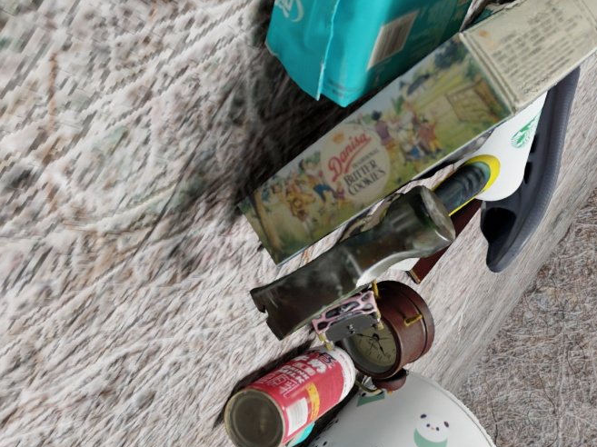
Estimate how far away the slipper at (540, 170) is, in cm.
86.7
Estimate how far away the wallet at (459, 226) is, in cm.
90.7
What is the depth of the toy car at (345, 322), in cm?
68.8
